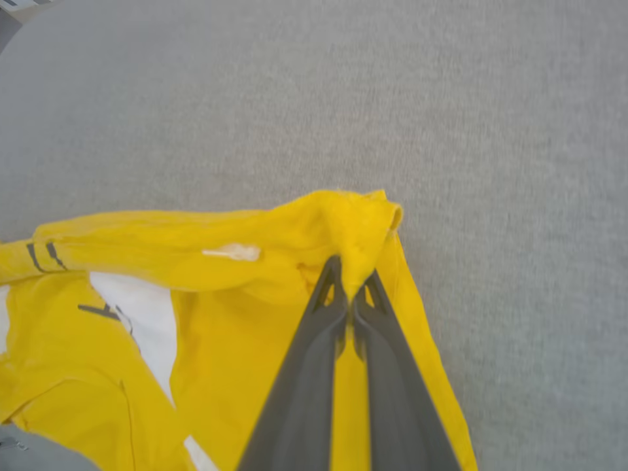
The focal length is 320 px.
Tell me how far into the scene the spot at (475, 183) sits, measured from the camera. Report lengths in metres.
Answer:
0.168 metres
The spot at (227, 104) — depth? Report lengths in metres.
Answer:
0.247 metres
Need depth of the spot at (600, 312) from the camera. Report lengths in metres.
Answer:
0.134 metres
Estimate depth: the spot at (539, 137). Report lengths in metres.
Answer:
0.163 metres
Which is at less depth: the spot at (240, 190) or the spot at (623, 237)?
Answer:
the spot at (623, 237)
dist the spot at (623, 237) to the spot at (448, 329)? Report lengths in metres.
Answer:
0.092 metres
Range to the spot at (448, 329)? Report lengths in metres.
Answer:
0.155 metres
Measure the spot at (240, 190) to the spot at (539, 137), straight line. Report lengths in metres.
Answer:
0.181 metres
